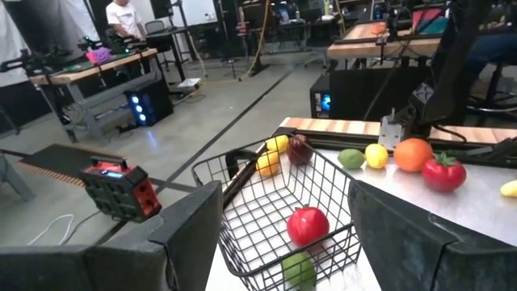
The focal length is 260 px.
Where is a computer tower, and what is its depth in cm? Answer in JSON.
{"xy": [151, 106], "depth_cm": 340.6}
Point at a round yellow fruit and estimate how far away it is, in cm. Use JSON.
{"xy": [376, 153], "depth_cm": 59.5}
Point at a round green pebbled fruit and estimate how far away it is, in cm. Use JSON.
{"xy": [302, 273], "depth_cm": 36.5}
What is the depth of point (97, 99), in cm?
303.2
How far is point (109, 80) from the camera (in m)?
3.39
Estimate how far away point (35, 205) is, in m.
2.27
